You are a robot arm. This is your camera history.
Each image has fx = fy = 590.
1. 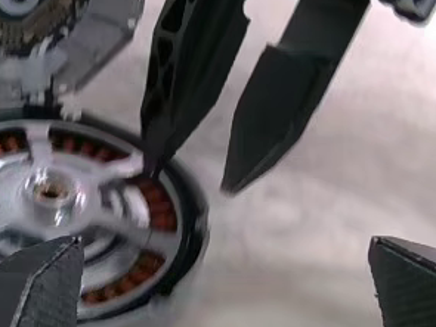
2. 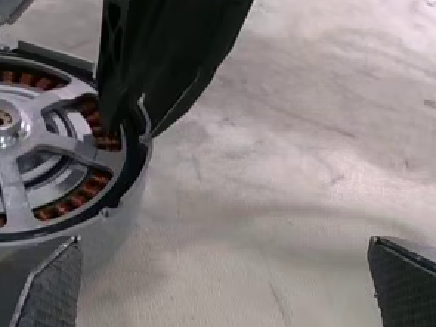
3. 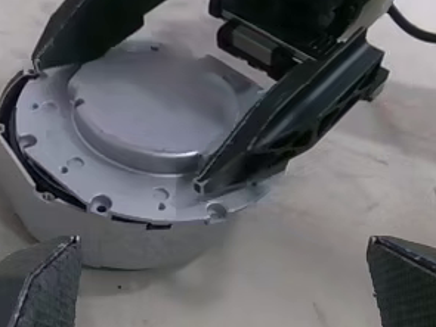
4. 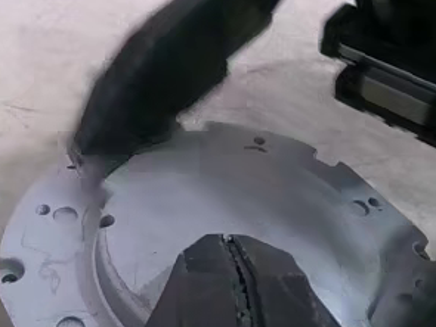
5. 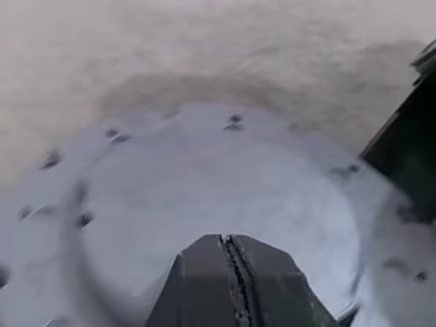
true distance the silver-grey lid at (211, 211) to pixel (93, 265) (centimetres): 2.6
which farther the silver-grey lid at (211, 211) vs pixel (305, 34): pixel (305, 34)
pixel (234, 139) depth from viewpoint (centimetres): 13.6
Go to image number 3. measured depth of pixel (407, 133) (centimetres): 27.6
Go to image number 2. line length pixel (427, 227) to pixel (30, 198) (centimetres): 15.5
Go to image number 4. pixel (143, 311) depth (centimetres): 10.1
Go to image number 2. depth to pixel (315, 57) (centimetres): 31.4
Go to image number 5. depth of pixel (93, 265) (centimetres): 10.4
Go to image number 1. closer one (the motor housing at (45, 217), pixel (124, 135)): motor housing at (45, 217)
